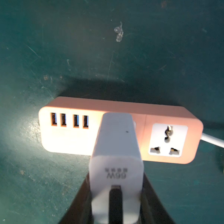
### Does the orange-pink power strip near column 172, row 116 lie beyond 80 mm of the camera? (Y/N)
Y

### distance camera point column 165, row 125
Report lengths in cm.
11.8

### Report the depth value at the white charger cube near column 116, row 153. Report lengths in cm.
6.4

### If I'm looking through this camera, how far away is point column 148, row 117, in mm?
117

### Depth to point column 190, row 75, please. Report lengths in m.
0.133

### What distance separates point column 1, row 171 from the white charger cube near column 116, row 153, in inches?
8.5

